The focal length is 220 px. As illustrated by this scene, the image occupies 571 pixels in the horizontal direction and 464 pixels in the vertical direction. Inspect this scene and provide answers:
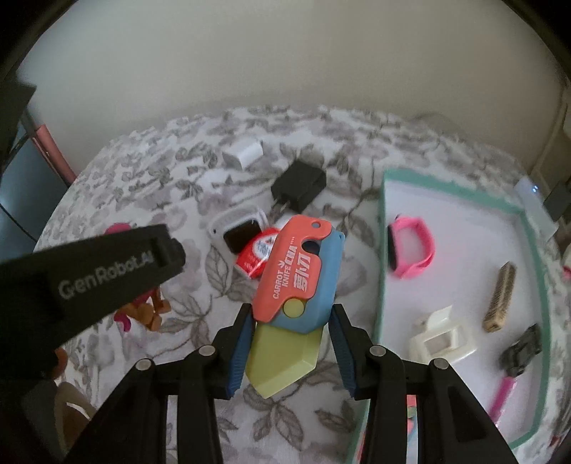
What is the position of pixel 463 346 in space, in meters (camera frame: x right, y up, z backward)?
(0.131, -0.072, -0.116)

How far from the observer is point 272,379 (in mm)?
94

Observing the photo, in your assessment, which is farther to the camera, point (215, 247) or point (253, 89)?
point (253, 89)

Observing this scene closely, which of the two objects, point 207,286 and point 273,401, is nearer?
point 273,401

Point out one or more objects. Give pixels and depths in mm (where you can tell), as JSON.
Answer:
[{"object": "teal tray", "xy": [380, 250]}, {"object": "carrot knife", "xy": [296, 282], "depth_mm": 111}, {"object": "white clip", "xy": [440, 339], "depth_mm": 143}, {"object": "pink band", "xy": [410, 250]}]

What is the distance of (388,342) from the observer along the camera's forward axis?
155mm

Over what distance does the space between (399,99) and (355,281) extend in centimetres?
39.2

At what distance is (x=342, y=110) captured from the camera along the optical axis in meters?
0.346

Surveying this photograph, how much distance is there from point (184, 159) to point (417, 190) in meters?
0.360

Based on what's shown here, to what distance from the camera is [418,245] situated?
0.632ft

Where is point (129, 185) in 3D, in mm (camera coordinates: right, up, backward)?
(-306, 127, -324)

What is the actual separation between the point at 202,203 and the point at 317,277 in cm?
20.5

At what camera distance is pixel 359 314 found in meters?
0.173

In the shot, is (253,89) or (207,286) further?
(253,89)

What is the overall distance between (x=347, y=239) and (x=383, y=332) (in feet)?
0.313

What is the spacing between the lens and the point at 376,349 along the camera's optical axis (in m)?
0.075

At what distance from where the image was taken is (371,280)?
7.37 inches

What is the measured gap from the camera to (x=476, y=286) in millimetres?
161
